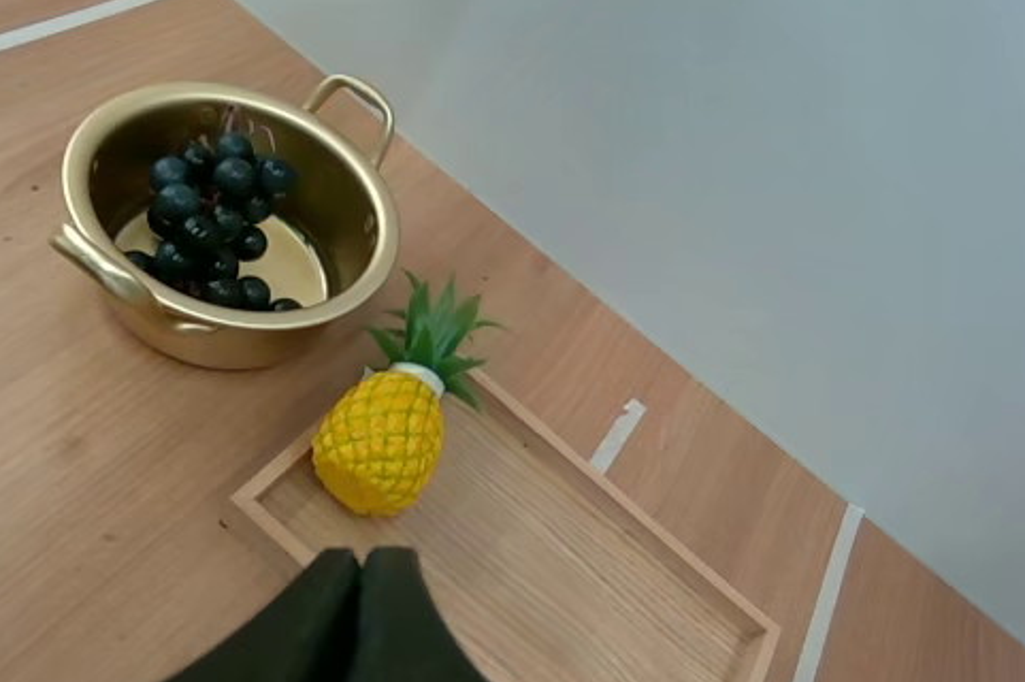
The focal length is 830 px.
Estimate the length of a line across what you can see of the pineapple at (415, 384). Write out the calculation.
Actual size ≈ 12.0 cm
Edges: (352, 511), (457, 301)
Size in pixels = √((457 − 352)² + (511 − 301)²) = 235 px
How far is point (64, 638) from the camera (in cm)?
33.5
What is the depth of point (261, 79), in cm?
58.1
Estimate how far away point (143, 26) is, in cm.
56.5
